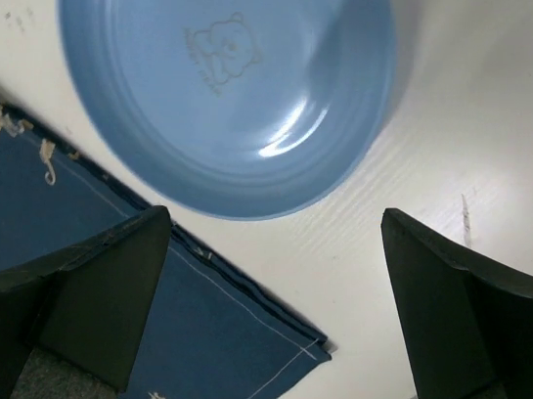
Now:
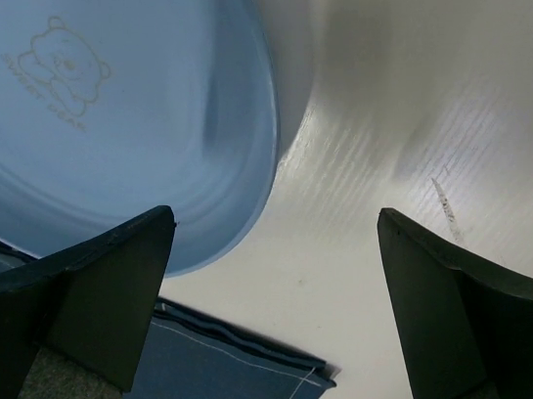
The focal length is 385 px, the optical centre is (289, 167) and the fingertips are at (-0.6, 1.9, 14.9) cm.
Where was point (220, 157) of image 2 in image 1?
[317, 137]
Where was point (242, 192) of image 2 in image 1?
[324, 168]
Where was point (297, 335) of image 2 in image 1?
[312, 306]
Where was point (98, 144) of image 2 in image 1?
[224, 108]
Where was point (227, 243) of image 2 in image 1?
[296, 205]
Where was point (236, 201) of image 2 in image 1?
[317, 174]
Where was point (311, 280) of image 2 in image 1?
[343, 258]
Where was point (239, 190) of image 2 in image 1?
[323, 166]
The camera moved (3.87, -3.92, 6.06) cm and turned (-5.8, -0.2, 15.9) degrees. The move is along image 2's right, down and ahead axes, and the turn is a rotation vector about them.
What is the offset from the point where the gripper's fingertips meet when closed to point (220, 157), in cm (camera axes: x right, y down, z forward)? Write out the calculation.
In image 1: (317, 137)
Lens distortion: small
With the camera's turn undone = (317, 137) rotated by (5.8, 0.2, -15.9) degrees = (304, 91)
Shift in x = 304 - 220 = 84 px
Pixels from centre = 304 - 289 = 15 px
Depth = (focal length * move right - pixels from centre * move ahead) / shift = (385 * 3.87 - 15 * 6.06) / 84 = (1489.95 - 90.9) / 84 = 1399.05 / 84 = 16.7 cm
Right of the camera = (x - centre x) * depth / focal length = (220 - 289) * 16.7 / 385 = -3.0 cm
Down from the camera = (y - centre y) * depth / focal length = (157 - 167) * 16.7 / 385 = -0.4 cm
Offset = (right, down, depth) - fingertips = (-3.0, -0.4, 16.7) - (-0.6, 1.9, 14.9) = (-2.4, -2.3, 1.8) cm
Between the fingers? no
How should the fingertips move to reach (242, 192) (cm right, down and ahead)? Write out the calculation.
In image 1: (324, 168)
Lens distortion: small
With the camera's turn undone = (324, 168) rotated by (5.8, 0.2, -15.9) degrees = (319, 119)
Shift in x = 319 - 242 = 77 px
Pixels from centre = 319 - 289 = 30 px
Depth = (focal length * move right - pixels from centre * move ahead) / shift = (385 * 3.87 - 30 * 6.06) / 77 = (1489.95 - 181.8) / 77 = 1308.15 / 77 = 17.0 cm
Right of the camera = (x - centre x) * depth / focal length = (242 - 289) * 17.0 / 385 = -2.1 cm
Down from the camera = (y - centre y) * depth / focal length = (192 - 167) * 17.0 / 385 = 1.1 cm
Offset = (right, down, depth) - fingertips = (-2.1, 1.1, 17.0) - (-0.6, 1.9, 14.9) = (-1.5, -0.8, 2.1) cm
Between the fingers? no
